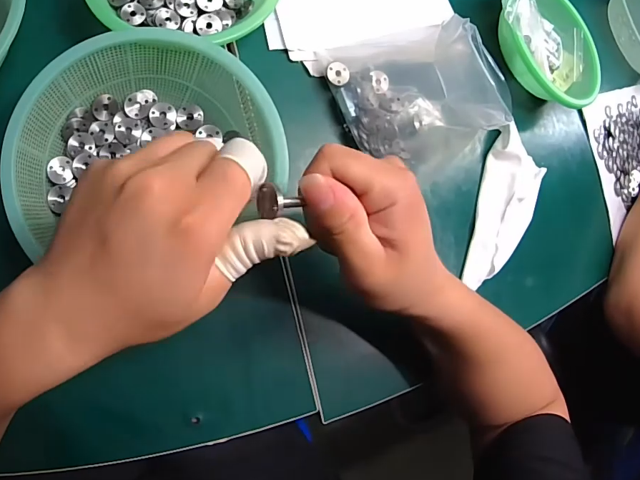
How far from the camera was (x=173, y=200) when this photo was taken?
0.554 feet

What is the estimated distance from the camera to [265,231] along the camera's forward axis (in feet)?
0.660

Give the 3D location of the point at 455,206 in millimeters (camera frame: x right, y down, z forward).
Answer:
(132, -29, 410)

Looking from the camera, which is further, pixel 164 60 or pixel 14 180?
pixel 164 60

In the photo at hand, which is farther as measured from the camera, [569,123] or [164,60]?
[569,123]

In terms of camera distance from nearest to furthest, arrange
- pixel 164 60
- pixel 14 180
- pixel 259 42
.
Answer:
pixel 14 180 < pixel 164 60 < pixel 259 42

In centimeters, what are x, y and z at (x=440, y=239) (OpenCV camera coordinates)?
(11.3, 0.2, 40.1)

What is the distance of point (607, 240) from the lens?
1.626ft

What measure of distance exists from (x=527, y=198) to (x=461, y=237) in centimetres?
9.8

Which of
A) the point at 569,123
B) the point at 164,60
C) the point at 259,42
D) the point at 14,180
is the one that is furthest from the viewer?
the point at 569,123

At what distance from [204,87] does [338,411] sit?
0.287 m

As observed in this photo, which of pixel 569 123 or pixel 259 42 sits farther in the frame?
pixel 569 123

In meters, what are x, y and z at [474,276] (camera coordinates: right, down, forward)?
(0.149, 0.038, 0.403)

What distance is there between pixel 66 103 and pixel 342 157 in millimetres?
205

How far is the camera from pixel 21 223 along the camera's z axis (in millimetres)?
227

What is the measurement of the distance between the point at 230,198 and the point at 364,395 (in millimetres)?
250

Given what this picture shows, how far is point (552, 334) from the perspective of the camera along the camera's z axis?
62.6cm

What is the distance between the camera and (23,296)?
0.171 m

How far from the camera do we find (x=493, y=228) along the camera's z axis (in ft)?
1.381

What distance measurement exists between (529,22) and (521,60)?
0.044 meters

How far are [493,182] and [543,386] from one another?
20.2 centimetres

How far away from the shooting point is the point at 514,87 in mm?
464

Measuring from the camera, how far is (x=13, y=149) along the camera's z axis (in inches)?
8.90
